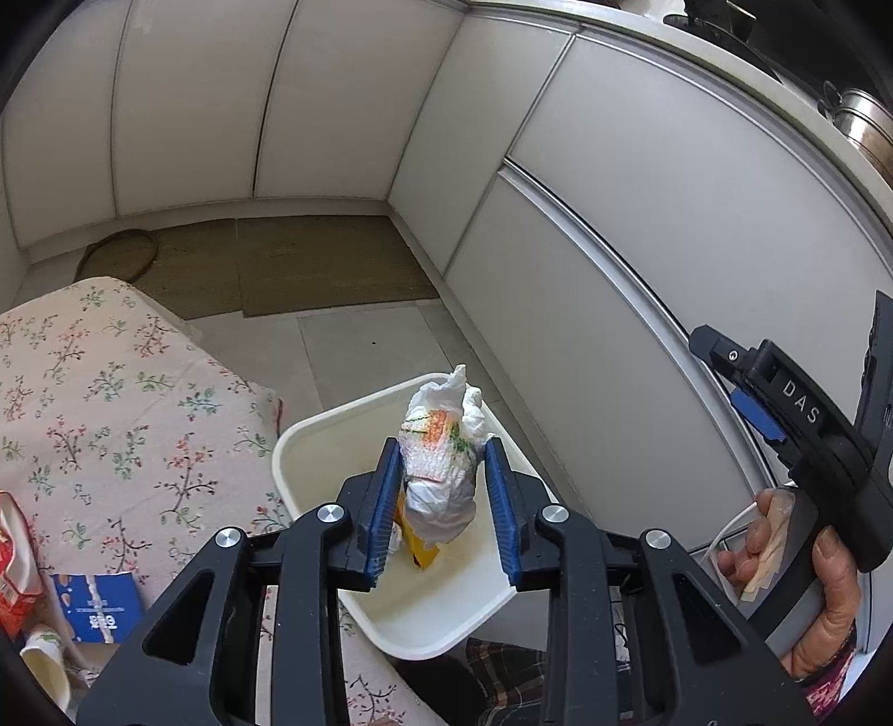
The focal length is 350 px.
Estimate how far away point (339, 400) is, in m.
0.603
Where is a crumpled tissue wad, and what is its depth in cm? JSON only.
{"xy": [444, 475], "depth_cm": 10.9}
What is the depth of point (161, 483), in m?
0.191
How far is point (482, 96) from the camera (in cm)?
56.1
